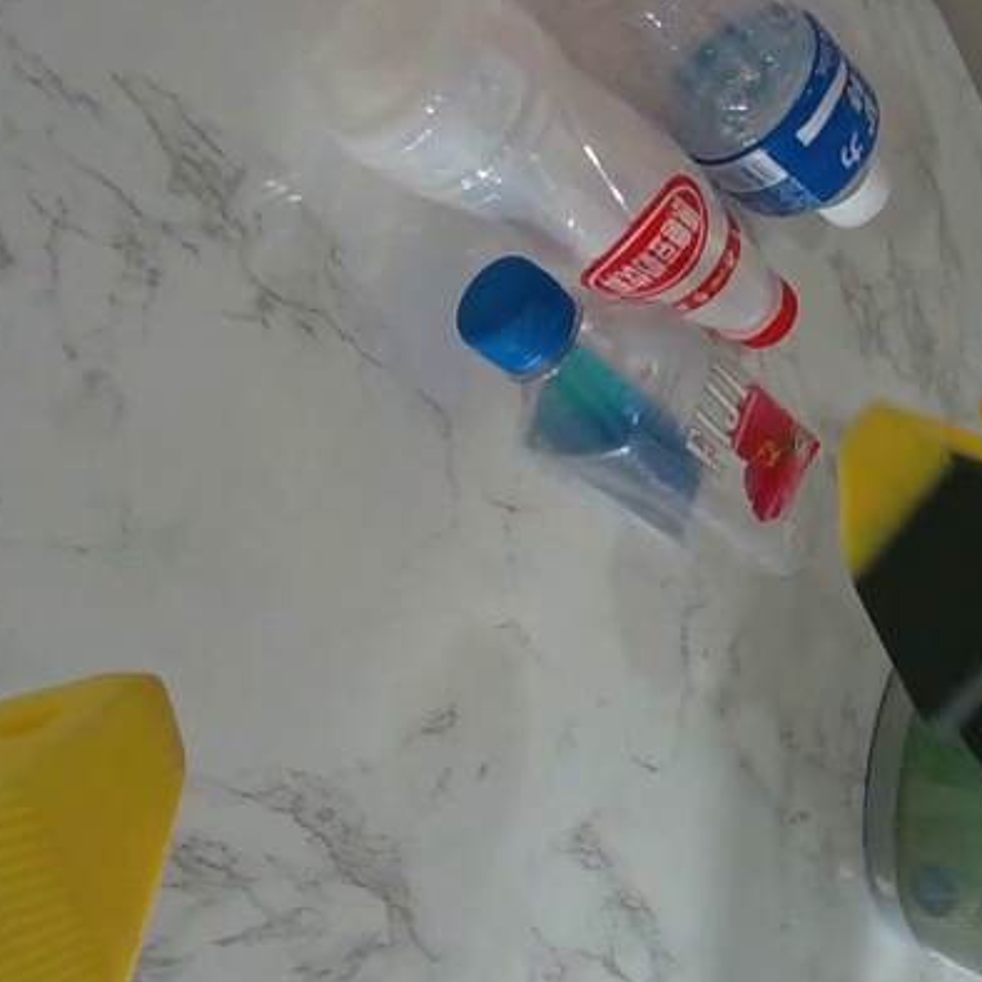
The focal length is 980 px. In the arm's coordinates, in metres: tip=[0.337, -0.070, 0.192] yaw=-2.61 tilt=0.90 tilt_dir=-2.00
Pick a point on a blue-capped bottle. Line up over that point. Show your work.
Blue-capped bottle: at (649, 414)
Where the gripper would land: (25, 519)
Offset right in the image ≈ 0.158 m
Offset up in the image ≈ 0.023 m
Image right, in the arm's axes = (cos(yaw), sin(yaw)) = (cos(-2.61), sin(-2.61)) = (-0.862, -0.507)
Image up, in the arm's axes = (-sin(yaw), cos(yaw)) = (0.507, -0.862)
Move = offset right × image right + offset up × image up = 0.158 × (-0.862, -0.507) + 0.023 × (0.507, -0.862) = (-0.125, -0.100) m
Target = tip + move = (0.337, -0.070) + (-0.125, -0.100) = (0.212, -0.170) m
Length of the move = √((-0.125)² + (-0.100)²) = 0.160 m
Lined up before the move (within 0.02 m)? 0.160 ≥ 0.02, so no
